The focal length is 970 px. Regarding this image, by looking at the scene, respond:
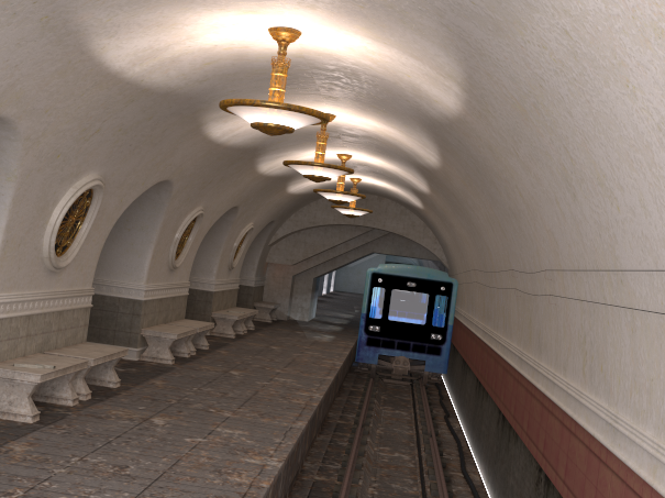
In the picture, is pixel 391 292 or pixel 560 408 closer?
pixel 560 408

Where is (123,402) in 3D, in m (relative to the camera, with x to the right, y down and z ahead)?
(-2.49, 1.83, 11.55)

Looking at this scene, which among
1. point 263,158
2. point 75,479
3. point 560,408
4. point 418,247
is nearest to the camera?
point 75,479

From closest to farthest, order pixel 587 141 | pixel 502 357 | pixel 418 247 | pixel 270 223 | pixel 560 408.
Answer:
pixel 587 141, pixel 560 408, pixel 502 357, pixel 270 223, pixel 418 247

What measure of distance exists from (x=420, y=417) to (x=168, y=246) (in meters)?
6.98

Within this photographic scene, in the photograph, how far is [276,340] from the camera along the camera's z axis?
73.9 feet

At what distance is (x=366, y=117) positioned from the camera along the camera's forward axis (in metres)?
13.0

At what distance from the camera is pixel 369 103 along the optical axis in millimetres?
11853

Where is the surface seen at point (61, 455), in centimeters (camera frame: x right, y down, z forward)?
(-238, 181, 848)

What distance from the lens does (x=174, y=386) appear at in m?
13.4

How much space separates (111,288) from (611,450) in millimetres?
10613

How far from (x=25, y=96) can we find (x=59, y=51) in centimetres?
60

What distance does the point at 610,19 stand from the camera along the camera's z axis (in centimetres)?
423

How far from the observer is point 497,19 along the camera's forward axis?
18.6 feet

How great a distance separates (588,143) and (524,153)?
6.76 ft

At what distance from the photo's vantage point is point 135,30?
8.20 m

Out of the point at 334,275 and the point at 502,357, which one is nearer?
the point at 502,357

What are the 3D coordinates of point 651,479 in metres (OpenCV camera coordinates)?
(1.80, 1.30, 5.56)

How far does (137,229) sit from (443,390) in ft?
41.0

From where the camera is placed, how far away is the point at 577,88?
5.35m

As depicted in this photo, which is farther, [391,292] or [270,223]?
[270,223]

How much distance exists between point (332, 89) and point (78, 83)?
3.62m

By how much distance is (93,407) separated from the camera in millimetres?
10997
